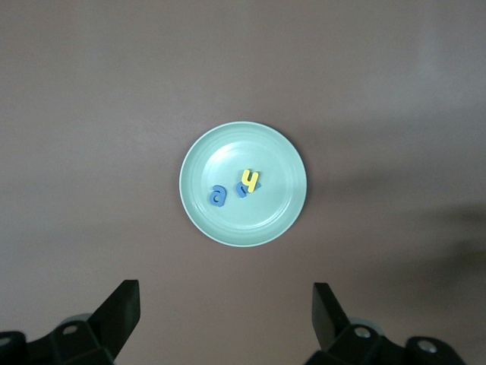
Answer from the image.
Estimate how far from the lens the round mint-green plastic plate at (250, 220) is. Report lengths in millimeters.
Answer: 489
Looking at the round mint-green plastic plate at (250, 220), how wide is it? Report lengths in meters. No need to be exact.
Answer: 0.20
